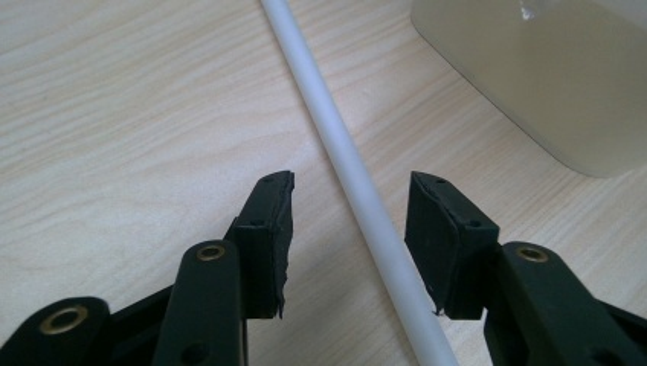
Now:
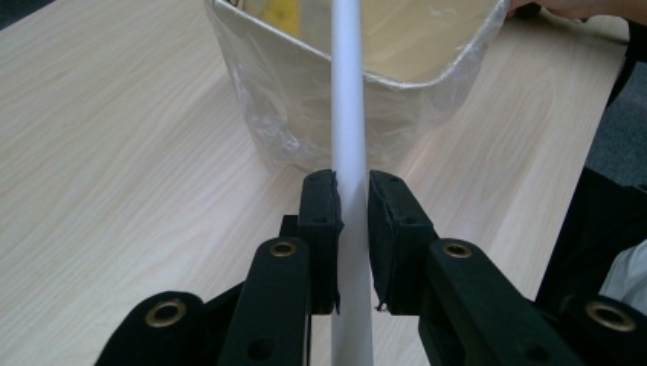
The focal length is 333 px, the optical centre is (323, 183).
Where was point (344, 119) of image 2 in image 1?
moved
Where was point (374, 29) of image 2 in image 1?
out of view
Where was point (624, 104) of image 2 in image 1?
out of view
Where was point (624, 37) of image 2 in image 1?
out of view
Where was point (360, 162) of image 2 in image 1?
moved
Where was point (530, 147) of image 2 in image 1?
out of view
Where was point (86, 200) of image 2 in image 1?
[127, 28]
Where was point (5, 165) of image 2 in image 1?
out of view
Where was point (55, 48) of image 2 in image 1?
out of view
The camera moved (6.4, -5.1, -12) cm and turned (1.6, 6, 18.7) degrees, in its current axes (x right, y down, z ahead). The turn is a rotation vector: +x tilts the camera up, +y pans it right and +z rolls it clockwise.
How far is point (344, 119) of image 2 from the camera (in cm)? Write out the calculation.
In image 1: it moved, so can't triangulate
Estimated depth ≈ 12.4 cm
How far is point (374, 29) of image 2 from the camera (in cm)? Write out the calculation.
In image 1: out of view, so can't triangulate
Estimated depth ≈ 31.4 cm
